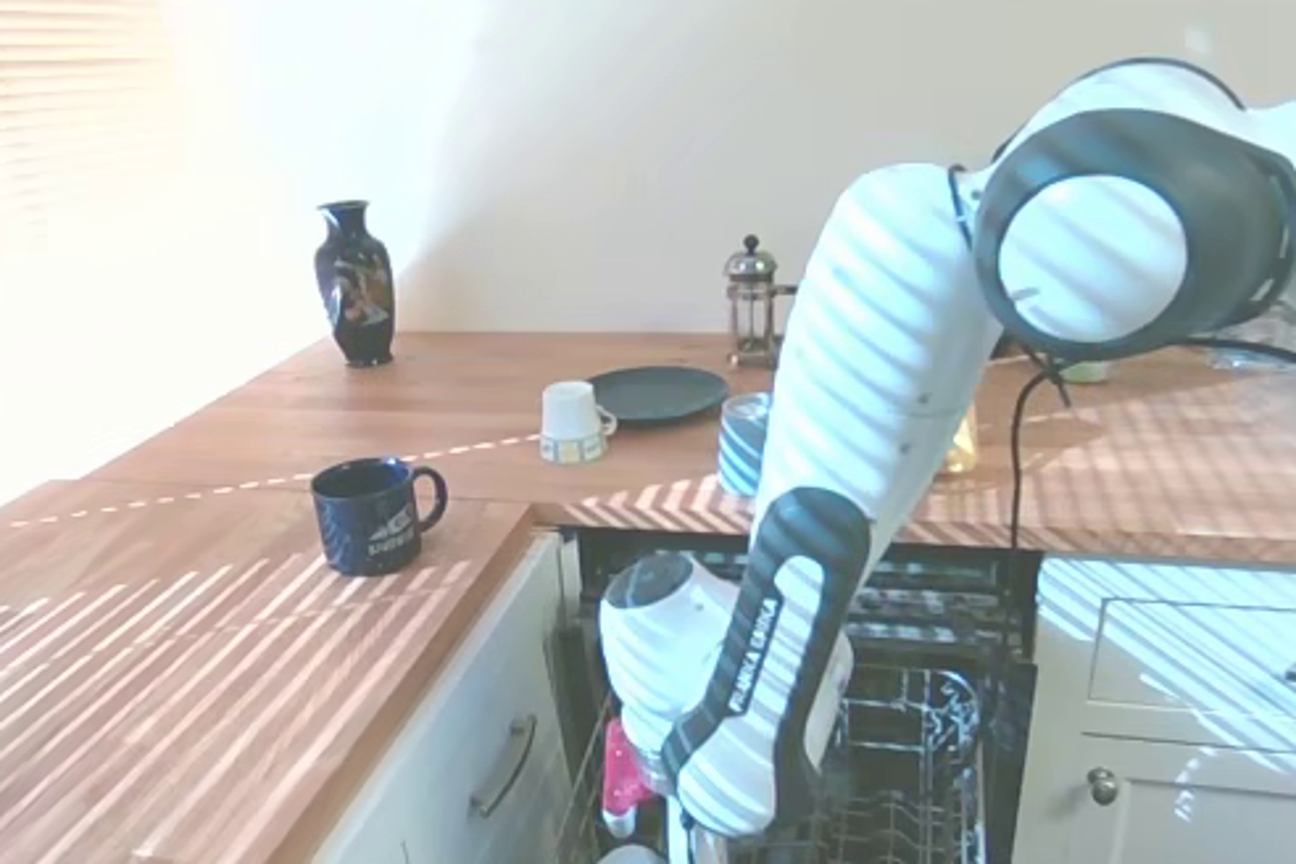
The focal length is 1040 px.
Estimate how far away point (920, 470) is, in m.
0.597
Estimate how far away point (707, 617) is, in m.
0.735
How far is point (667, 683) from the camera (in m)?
0.741
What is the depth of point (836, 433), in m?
0.598
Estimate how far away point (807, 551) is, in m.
0.601
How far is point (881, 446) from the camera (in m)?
0.591
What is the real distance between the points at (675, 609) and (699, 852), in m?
0.183
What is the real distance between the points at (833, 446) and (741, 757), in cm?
20.6
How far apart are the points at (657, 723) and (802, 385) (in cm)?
28.7
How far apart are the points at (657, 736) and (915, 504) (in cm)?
28.2
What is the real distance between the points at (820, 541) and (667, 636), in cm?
16.9
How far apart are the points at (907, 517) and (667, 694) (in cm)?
23.8
